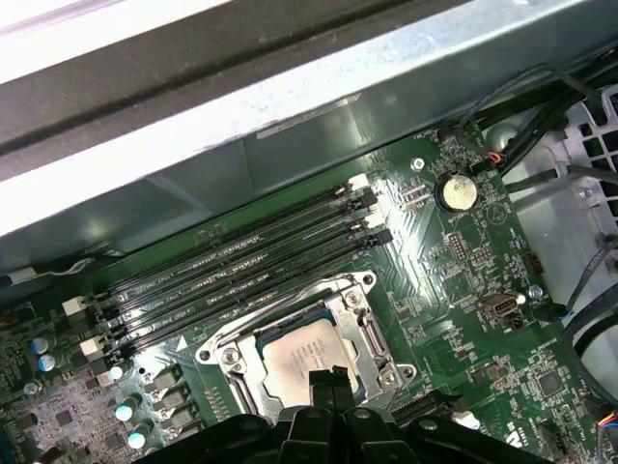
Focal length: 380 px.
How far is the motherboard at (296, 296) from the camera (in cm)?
20.5
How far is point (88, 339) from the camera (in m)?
0.174
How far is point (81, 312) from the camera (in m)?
0.177
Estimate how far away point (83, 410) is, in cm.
19.0
